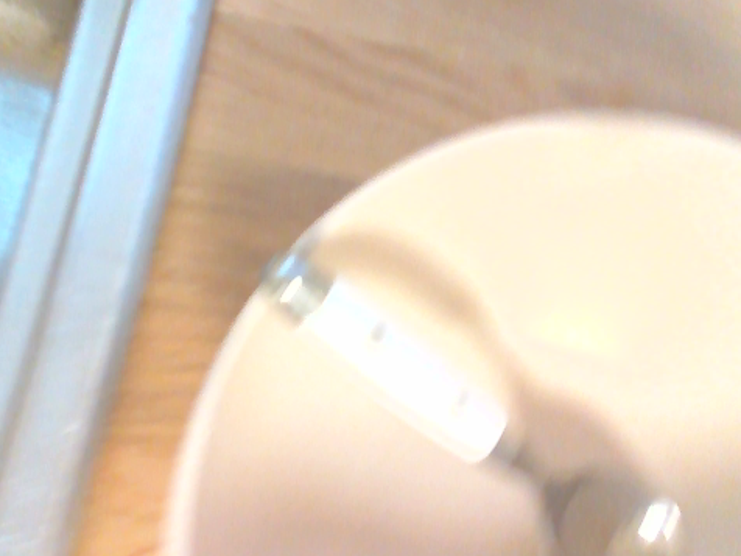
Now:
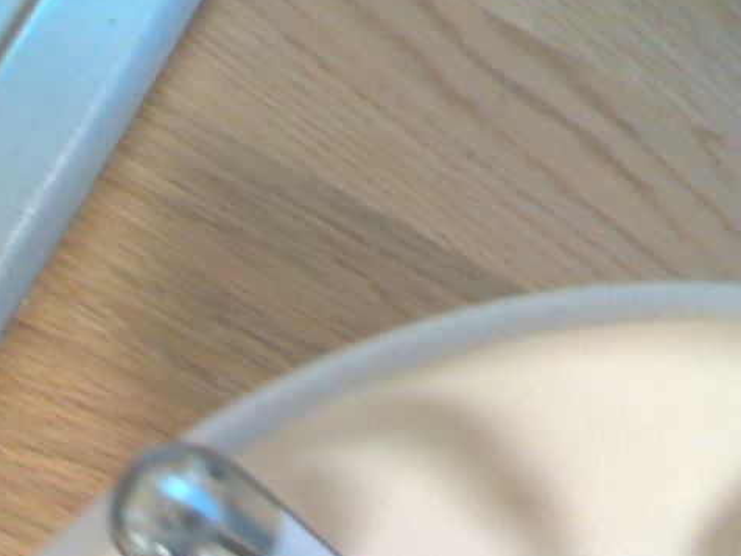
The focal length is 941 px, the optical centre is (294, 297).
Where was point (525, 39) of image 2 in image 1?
[389, 50]
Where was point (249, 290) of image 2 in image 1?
[271, 243]
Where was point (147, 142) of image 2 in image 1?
[187, 175]
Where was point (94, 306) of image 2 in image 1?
[184, 278]
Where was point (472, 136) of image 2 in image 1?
[375, 116]
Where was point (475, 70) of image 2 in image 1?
[365, 77]
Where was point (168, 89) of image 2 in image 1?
[190, 140]
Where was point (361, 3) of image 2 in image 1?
[286, 58]
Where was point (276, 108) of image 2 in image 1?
[254, 133]
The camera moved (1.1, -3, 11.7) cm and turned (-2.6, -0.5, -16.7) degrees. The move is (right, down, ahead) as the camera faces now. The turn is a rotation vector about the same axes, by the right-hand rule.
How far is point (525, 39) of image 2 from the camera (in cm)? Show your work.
Same point in image 1: (389, 50)
Lens distortion: small
Corrected for the turn = (389, 50) rotated by (2.6, 0.5, 16.7) degrees = (473, 44)
Shift in x = 473 - 525 = -52 px
Pixels from centre = 473 - 294 = 179 px
Depth = (focal length · move right - pixels from centre · move ahead) / shift = (941 · 1.1 - 179 · 11.7) / (-52) = (1035.1 - 2094.3) / (-52) = -1059.2 / (-52) = 20.4 cm
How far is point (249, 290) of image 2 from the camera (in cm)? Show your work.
Same point in image 1: (271, 243)
Lens distortion: small
Corrected for the turn = (271, 243) rotated by (2.6, 0.5, 16.7) degrees = (302, 197)
Shift in y = 197 - 290 = -93 px
Pixels from centre = 197 - 297 = -100 px
Depth = (focal length · move down - pixels from centre · move ahead) / shift = (941 · (-3) - (-100) · 11.7) / (-93) = (-2823 - (-1170)) / (-93) = -1653 / (-93) = 17.8 cm
